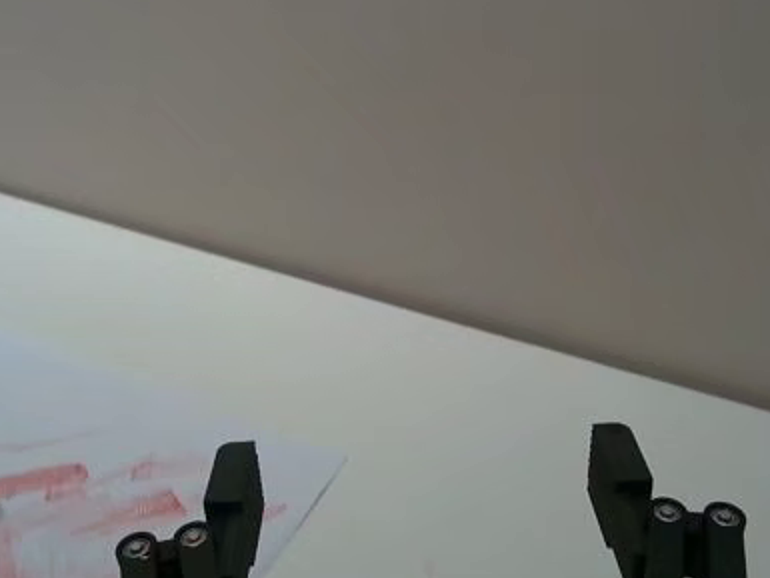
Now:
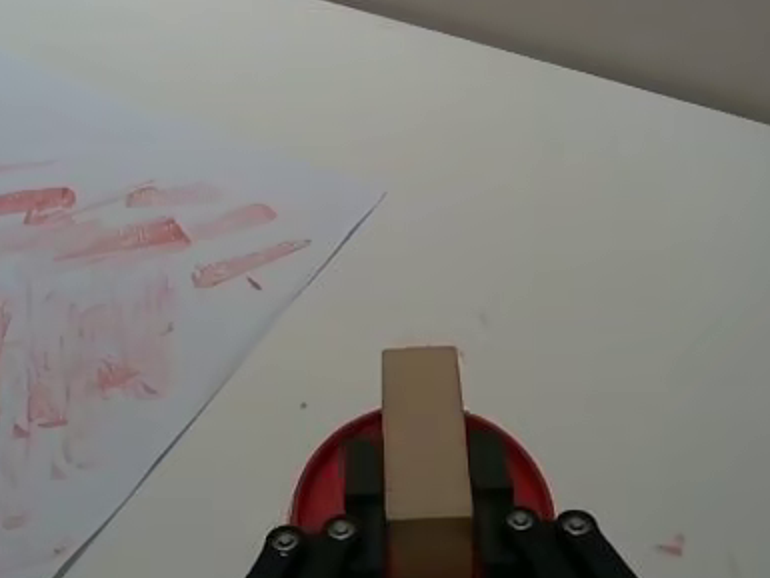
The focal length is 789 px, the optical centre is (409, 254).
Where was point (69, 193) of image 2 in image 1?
[81, 468]
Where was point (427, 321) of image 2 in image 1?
[383, 575]
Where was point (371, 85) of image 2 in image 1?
[331, 357]
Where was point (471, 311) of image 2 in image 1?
[418, 564]
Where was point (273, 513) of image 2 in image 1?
out of view
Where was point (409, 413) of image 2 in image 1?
out of view
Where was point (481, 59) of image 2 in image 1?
[422, 328]
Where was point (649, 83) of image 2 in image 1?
[560, 344]
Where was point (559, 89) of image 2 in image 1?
[486, 354]
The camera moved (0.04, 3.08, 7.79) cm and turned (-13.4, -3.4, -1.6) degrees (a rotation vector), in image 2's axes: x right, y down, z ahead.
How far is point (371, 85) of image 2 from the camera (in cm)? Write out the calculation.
Match in image 1: (331, 357)
Lens distortion: small
Without the rotation = (331, 357) rotated by (13.4, 3.4, 1.6) degrees = (378, 170)
Shift in y = 170 − 85 = 85 px
Pixels from centre = 170 − 254 = -84 px
Depth = (focal length × move down − pixels from centre × move ahead) ÷ shift = (789 × 3.08 − (-84) × 7.79) ÷ 85 = (2430.12 − (-654.36)) ÷ 85 = 3084.48 ÷ 85 = 36.3 cm
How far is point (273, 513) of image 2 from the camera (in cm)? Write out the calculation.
Match in image 1: out of view, so can't triangulate
Estimated depth ≈ 20.3 cm
